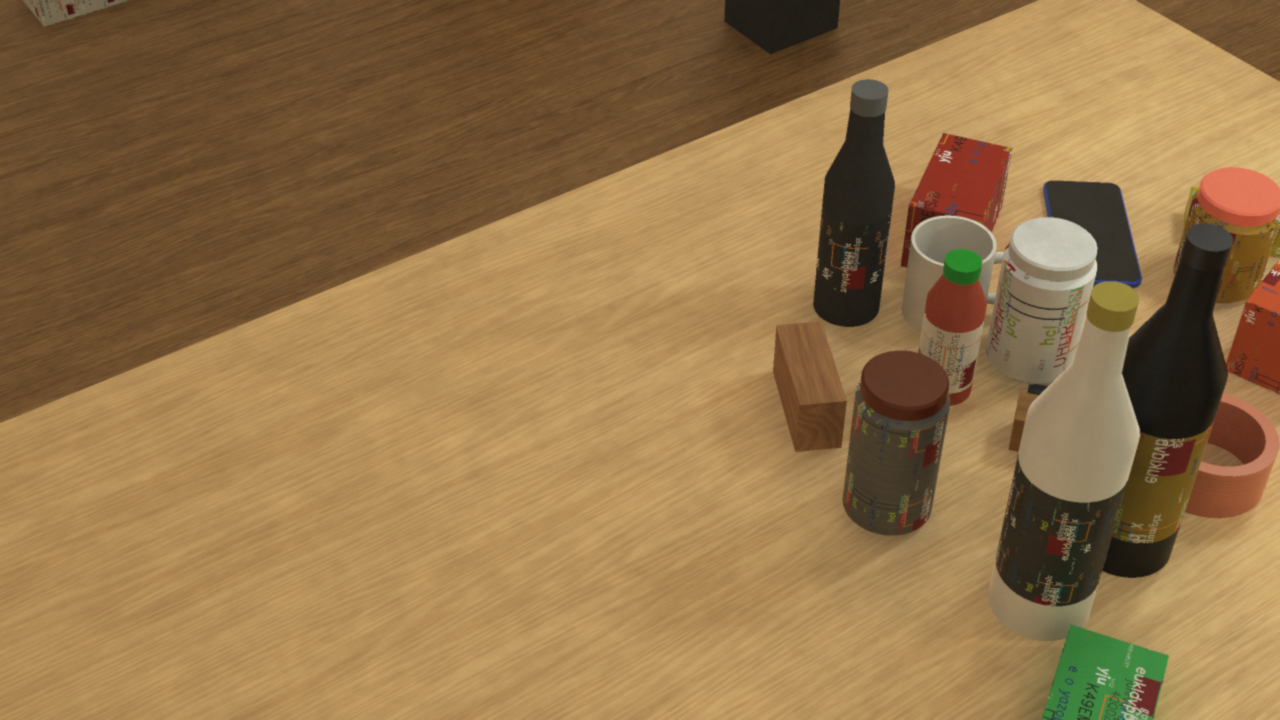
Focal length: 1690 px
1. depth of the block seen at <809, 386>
1.37 metres
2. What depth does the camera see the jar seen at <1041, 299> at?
1.38 metres
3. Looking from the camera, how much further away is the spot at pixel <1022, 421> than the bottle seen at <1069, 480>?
0.23 metres
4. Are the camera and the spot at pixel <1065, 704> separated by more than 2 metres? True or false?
false
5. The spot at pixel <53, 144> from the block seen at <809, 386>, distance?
1.96 metres
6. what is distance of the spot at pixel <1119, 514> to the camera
1.25 metres
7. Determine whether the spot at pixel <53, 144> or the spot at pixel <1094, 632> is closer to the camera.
the spot at pixel <1094, 632>
